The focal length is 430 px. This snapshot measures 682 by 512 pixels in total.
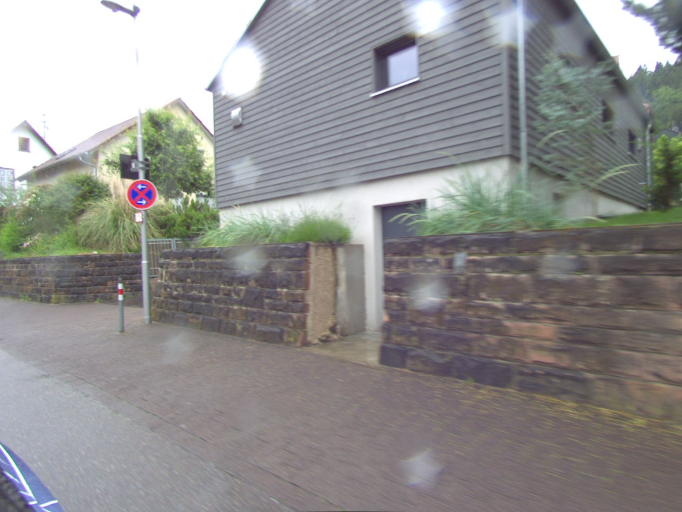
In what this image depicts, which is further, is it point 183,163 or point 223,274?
point 183,163

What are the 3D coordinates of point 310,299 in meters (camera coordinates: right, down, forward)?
(-0.41, 0.59, 5.93)

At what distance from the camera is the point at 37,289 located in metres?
14.2

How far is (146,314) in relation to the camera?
10.1 m

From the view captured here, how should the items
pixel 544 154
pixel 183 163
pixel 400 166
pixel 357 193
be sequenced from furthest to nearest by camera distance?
pixel 183 163, pixel 357 193, pixel 400 166, pixel 544 154

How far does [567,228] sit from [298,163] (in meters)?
5.02

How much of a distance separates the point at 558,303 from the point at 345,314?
3.42m

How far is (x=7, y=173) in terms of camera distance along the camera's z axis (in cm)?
3219

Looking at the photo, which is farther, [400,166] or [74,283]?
[74,283]

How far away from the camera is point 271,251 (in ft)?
21.1

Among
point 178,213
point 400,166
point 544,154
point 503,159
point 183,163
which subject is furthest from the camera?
point 183,163

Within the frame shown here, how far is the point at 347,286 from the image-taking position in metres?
6.52

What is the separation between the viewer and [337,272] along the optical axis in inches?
251

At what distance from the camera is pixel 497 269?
13.3 ft

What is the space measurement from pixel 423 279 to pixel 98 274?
12.4 metres

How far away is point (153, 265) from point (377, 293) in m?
9.74

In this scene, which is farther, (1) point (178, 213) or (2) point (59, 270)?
(1) point (178, 213)

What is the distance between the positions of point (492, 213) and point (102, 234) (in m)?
13.5

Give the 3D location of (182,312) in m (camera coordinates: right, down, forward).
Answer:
(-3.01, 1.04, 8.15)

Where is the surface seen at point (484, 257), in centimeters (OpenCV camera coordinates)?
(143, 2, 419)

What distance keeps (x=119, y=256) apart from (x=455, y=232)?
40.2ft

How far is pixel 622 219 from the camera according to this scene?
224 inches

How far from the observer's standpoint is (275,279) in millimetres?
6316
